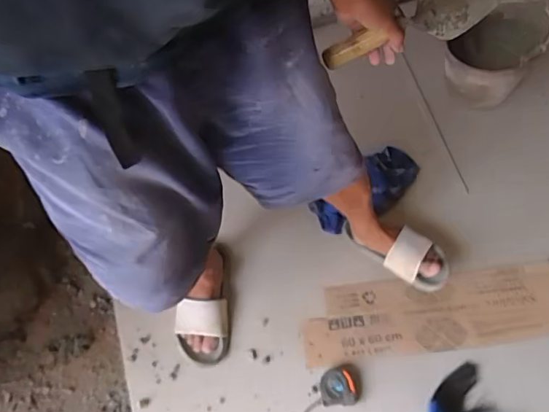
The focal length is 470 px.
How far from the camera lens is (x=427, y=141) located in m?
1.266

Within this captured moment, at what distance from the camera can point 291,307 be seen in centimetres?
108.9

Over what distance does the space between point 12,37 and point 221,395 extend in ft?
2.844

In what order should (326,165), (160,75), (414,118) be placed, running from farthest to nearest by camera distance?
(414,118) → (326,165) → (160,75)

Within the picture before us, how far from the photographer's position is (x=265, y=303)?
1.096 meters

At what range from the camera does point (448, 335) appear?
103.5cm

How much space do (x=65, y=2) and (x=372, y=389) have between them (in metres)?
0.911

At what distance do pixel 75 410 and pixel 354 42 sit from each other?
0.942m

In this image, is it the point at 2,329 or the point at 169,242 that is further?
the point at 2,329

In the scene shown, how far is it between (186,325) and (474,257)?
26.98 inches

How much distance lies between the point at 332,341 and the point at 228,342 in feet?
0.745

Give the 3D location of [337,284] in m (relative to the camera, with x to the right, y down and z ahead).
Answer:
(0.153, 0.181, 1.110)

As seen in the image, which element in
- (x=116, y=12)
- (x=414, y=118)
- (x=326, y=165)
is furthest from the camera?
(x=414, y=118)

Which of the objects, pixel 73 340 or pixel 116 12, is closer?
pixel 116 12

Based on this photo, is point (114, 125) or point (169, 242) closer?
point (114, 125)

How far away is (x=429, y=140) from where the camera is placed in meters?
1.265

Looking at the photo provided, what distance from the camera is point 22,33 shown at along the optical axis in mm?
312

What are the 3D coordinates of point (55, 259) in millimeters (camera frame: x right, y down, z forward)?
(-531, 125, 1230)

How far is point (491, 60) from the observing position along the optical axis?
3.842 ft

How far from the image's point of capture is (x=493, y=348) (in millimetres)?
1027

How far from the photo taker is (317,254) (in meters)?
1.147

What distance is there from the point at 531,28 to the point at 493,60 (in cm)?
14.7

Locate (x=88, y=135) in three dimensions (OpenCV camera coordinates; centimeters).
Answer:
(-20.6, -8.0, 54.6)
